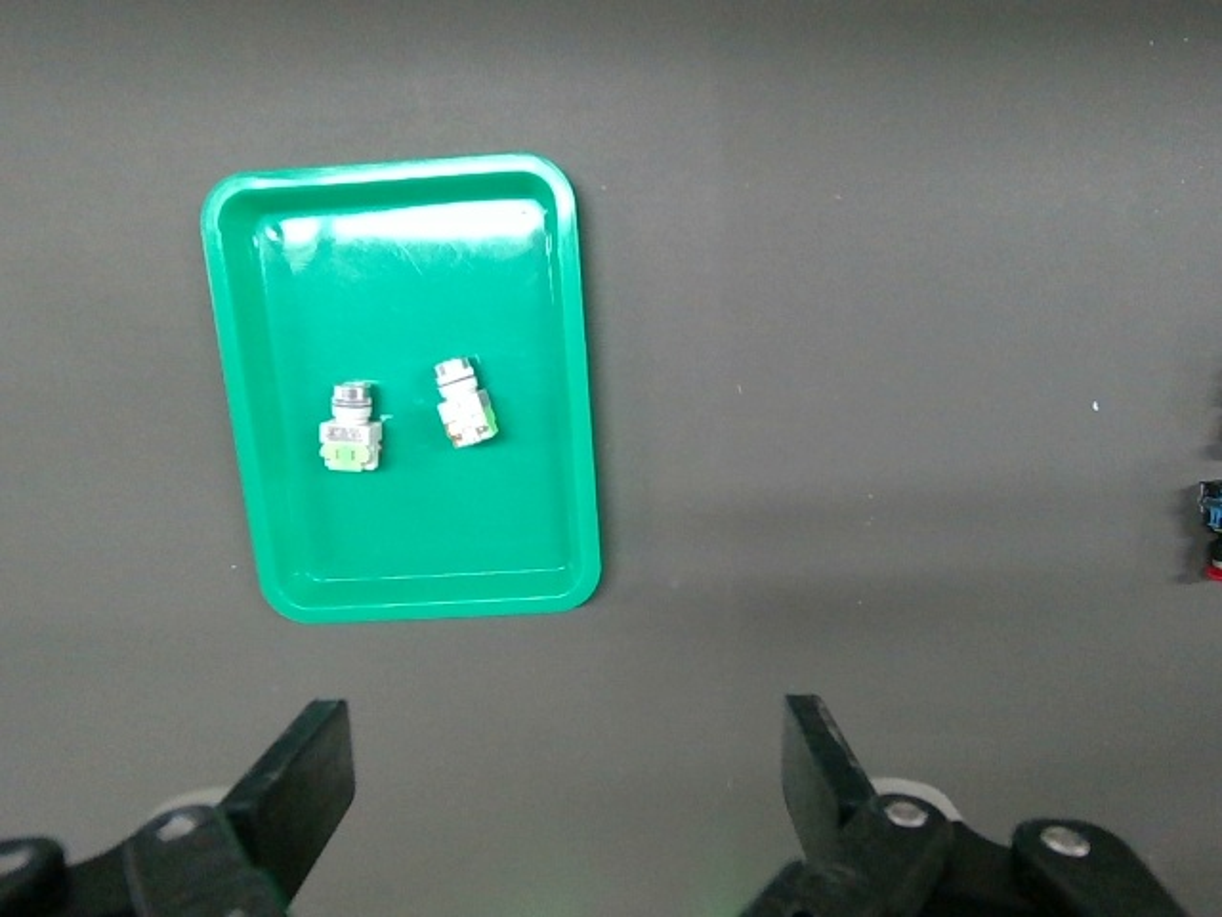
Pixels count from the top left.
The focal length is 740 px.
For my lab report, what is the width of the green tray, in inches? Roughly is fine. 10
Range to the green tray, in inches? Roughly is fine. 22
